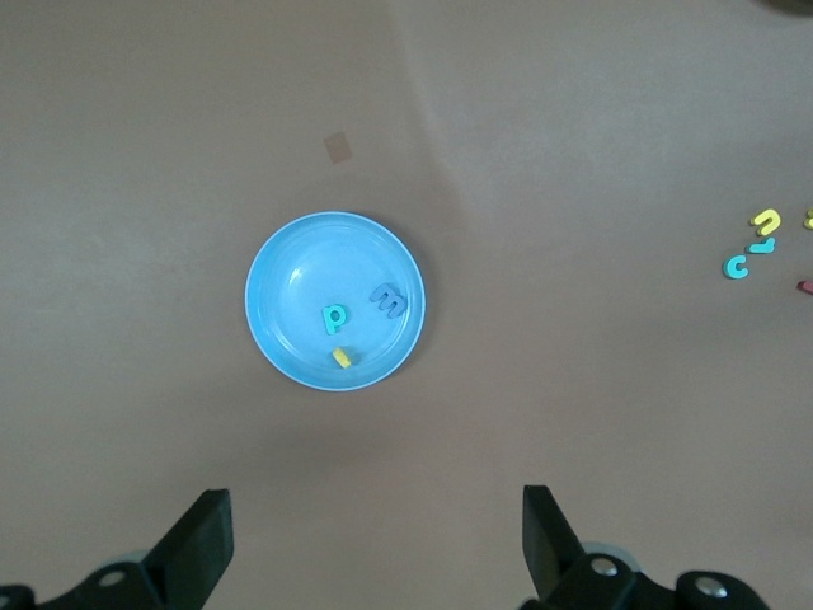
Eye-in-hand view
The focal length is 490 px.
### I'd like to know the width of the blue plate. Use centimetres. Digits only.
19.8

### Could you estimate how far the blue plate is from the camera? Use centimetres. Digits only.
55.3

